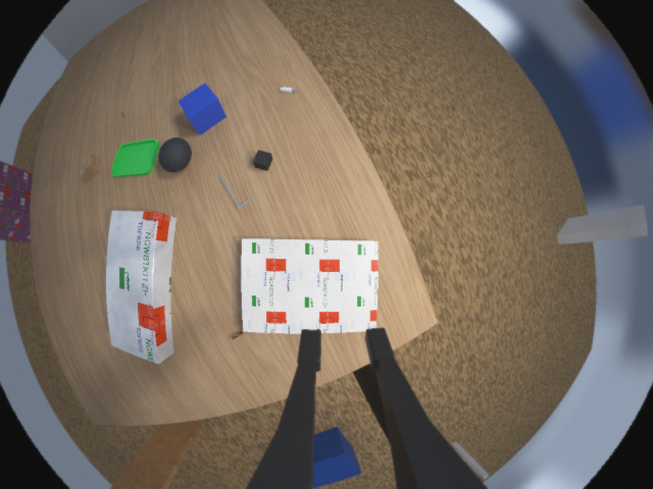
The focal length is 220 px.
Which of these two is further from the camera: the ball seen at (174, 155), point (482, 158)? point (482, 158)
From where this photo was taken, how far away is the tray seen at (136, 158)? around 28.2 centimeters
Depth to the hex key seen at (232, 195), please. around 30.2 centimeters
